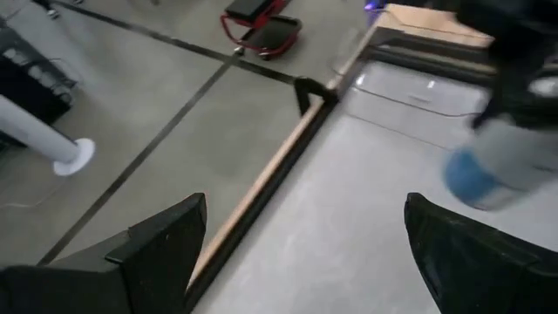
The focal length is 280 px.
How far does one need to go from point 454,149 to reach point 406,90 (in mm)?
142

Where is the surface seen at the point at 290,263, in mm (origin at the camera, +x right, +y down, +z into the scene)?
(14, 151, 407)

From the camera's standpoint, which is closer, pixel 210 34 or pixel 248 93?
pixel 248 93

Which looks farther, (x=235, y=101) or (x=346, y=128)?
(x=235, y=101)

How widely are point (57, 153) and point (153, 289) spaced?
2293 millimetres

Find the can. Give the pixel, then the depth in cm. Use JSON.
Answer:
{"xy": [502, 166], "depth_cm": 19.9}

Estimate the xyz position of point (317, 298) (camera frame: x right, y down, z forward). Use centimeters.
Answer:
(4.9, 18.6, 37.5)

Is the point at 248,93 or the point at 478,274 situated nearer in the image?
the point at 478,274

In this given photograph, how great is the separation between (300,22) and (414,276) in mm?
1931

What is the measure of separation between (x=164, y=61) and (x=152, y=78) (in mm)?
195

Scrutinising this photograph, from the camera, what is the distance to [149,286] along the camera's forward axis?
6.9 cm

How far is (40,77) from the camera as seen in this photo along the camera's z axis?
7.386ft

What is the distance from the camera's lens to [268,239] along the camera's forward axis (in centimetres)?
43.4

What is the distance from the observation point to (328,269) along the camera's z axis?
391mm

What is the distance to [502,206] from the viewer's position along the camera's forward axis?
233 mm

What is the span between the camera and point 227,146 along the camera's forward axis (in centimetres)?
167.7

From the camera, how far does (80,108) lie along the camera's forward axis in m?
2.293

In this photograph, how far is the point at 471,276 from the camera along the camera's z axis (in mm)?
72
